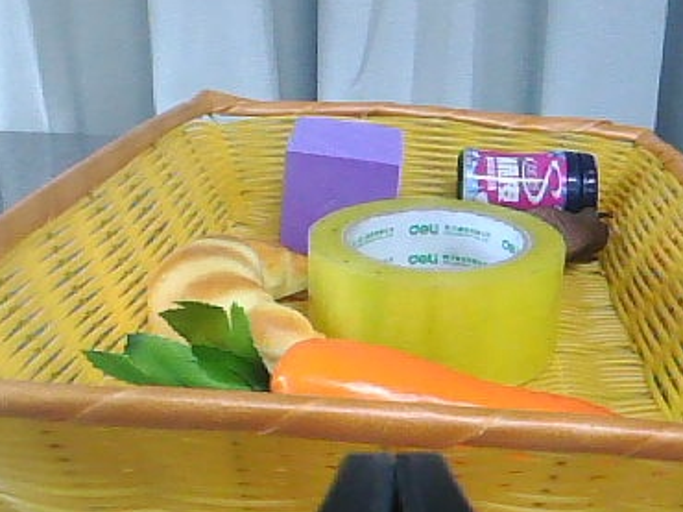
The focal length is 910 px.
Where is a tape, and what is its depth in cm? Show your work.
Pixel: (449, 281)
Edge pixels: (309, 266), (558, 302)
Span in pixels = √((558 - 309)² + (302 - 266)²) = 252 px
Actual span ≈ 10.1 cm
Distance from the camera = focal length · actual span / span in pixels = 910 · 10.1 / 252 = 36.5 cm
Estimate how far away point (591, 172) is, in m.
0.520
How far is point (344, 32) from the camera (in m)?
0.708
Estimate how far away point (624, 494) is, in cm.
22.7
